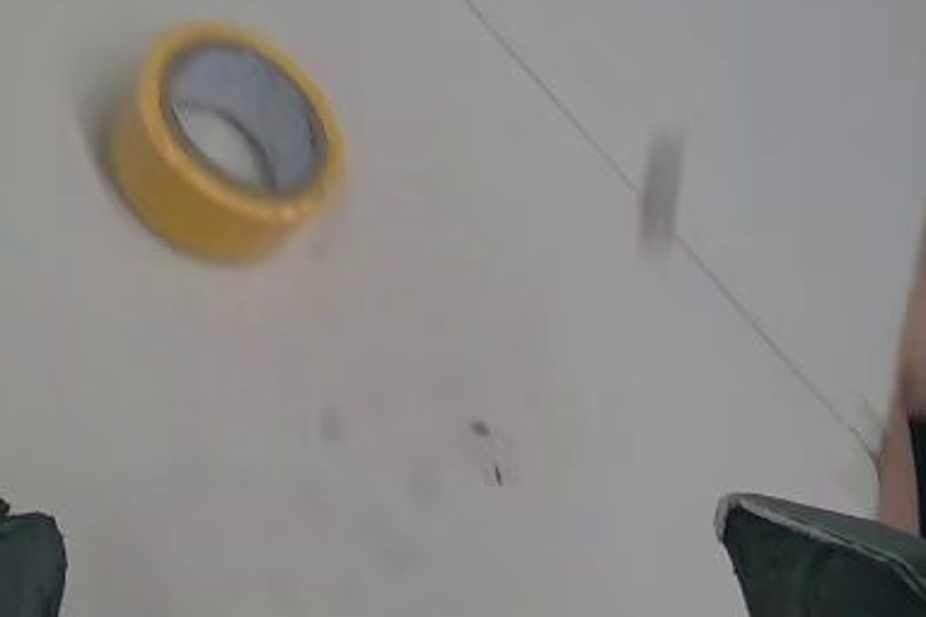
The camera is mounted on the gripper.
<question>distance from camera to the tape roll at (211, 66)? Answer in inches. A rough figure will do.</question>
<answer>~8 inches</answer>
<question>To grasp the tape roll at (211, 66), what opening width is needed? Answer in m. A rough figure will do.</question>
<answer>~0.04 meters</answer>
